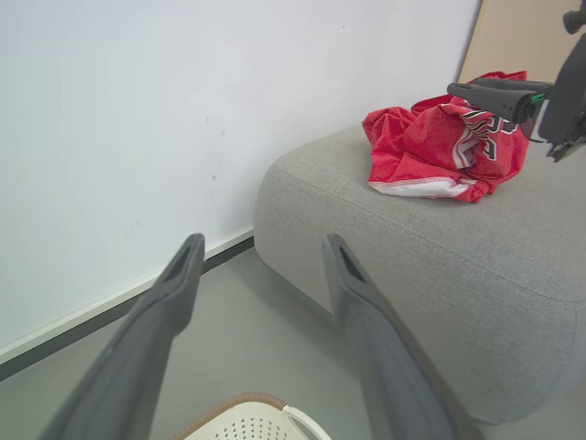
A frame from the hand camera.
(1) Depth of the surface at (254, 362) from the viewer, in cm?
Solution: Somewhere near 57 centimetres.
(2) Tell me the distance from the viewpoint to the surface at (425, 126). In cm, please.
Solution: The camera is 45 centimetres from the surface at (425, 126).
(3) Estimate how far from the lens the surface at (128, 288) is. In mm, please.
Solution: 591 millimetres, roughly.
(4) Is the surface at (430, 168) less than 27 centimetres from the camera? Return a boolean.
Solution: false
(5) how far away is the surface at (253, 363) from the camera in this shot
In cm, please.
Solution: Its depth is about 56 centimetres.
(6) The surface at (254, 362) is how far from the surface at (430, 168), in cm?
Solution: That's roughly 46 centimetres.
